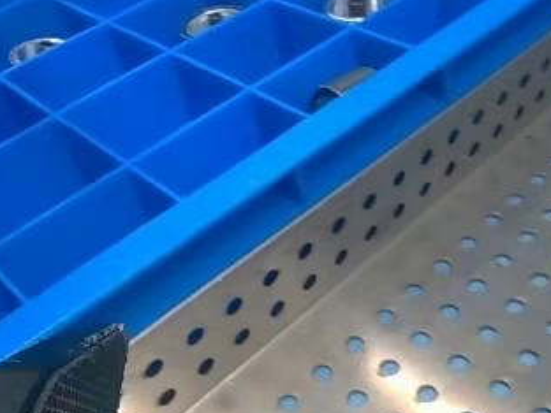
true distance the point at (393, 231) to the point at (110, 317) (centimetres) = 12
the point at (377, 280) observed depth (centimetres) = 26
the point at (393, 231) depth estimate (centimetres) = 27
shallower of the point at (110, 317) and the point at (323, 157) = point at (110, 317)
